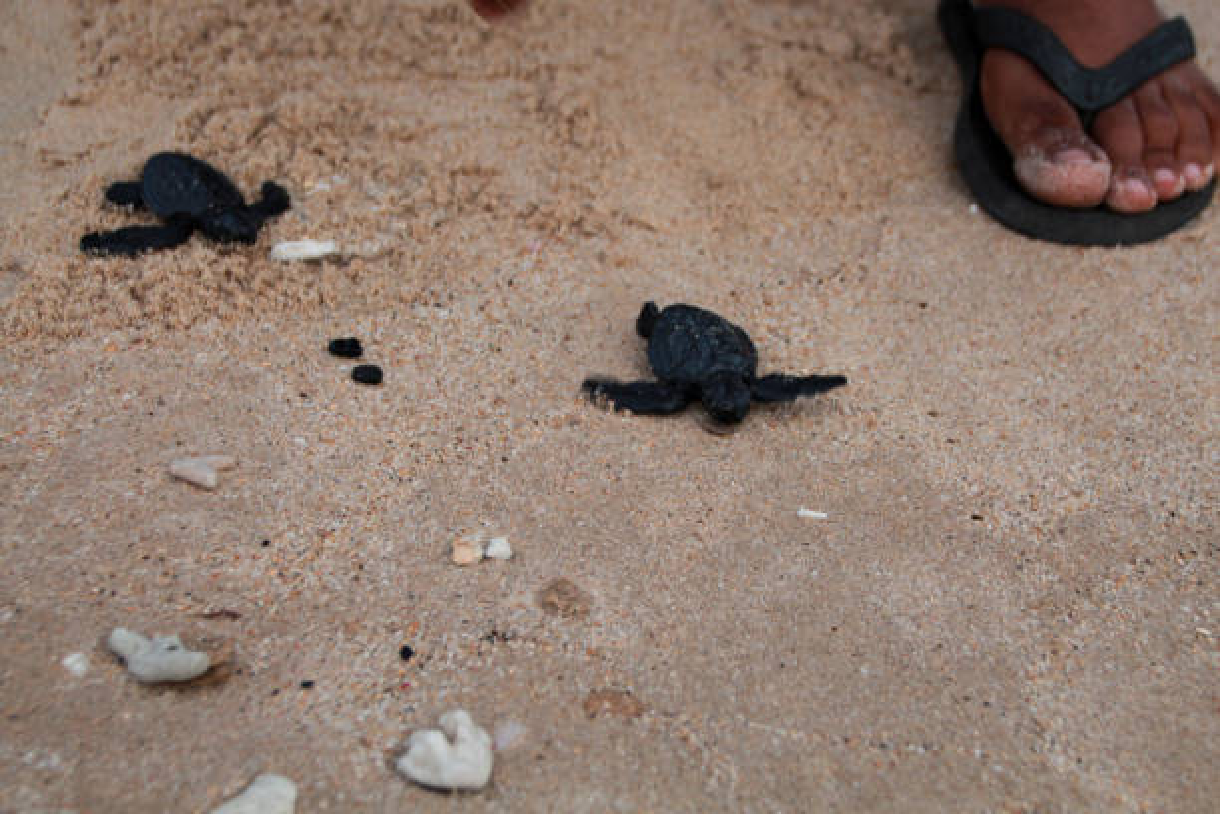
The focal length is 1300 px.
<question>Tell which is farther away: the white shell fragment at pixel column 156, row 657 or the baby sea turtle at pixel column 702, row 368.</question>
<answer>baby sea turtle</answer>
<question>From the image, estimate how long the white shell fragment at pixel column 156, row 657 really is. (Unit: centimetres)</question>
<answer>2.7</answer>
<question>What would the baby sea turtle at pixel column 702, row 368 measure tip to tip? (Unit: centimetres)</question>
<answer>8.9</answer>
